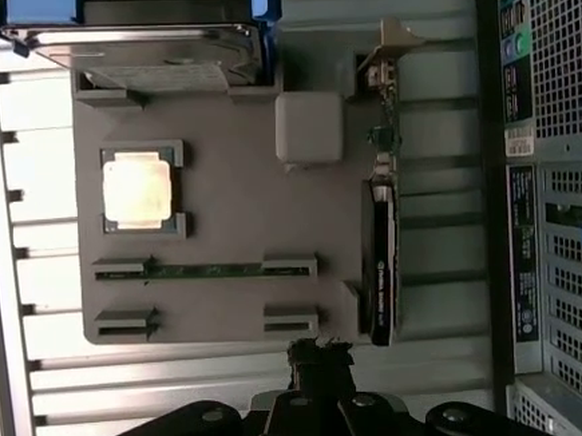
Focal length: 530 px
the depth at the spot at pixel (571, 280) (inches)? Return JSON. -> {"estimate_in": 12.4}
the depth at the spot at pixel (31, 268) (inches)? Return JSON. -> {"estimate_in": 14.4}
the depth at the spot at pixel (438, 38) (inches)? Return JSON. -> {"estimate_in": 14.0}
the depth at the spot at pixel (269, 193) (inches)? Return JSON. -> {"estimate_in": 14.0}
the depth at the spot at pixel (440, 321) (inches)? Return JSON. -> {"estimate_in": 14.6}
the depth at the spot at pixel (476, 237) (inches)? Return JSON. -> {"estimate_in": 14.4}
